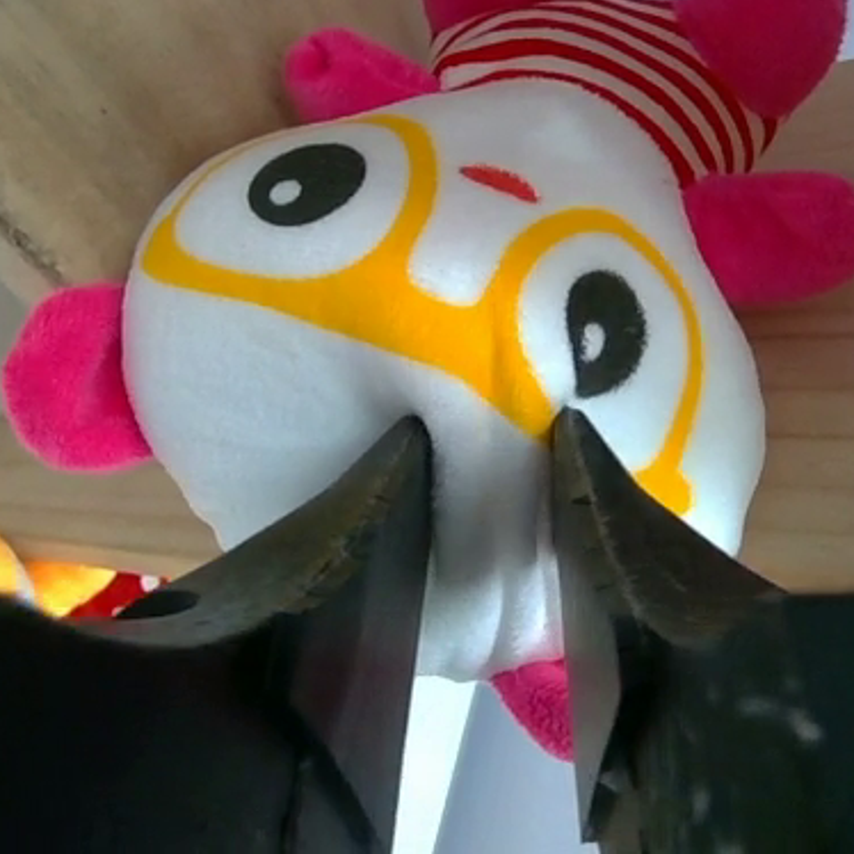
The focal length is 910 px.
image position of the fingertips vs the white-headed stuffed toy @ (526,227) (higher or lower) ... lower
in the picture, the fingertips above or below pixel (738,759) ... above
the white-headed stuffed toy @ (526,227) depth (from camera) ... 143 millimetres
